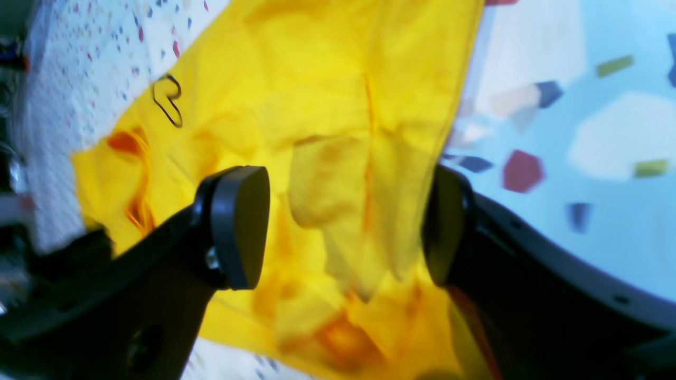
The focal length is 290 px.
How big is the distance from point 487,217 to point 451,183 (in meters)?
0.01

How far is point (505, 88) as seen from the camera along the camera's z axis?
107 mm

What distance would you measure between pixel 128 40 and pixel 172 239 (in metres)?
0.29

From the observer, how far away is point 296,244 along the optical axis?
142 mm

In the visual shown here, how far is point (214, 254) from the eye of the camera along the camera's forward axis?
0.272 ft

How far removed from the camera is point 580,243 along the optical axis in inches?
3.86

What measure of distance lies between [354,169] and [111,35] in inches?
12.37

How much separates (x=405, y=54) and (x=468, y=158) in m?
0.05

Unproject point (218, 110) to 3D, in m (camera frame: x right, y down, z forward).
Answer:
(-0.075, -0.050, 0.181)

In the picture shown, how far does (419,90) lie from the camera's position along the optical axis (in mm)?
115

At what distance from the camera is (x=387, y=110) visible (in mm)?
113

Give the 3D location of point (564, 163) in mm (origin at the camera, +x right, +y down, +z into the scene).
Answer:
(78, -9, 99)

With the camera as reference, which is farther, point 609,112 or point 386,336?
point 386,336

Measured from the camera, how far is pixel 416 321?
124 millimetres

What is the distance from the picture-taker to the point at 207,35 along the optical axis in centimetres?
19.8

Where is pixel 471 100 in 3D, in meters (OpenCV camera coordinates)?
(0.052, -0.035, 0.114)

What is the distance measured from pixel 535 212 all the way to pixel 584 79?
47 millimetres

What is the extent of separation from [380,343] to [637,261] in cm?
10.0

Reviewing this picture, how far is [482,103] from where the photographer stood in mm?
112

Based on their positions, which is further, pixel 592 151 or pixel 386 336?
pixel 386 336
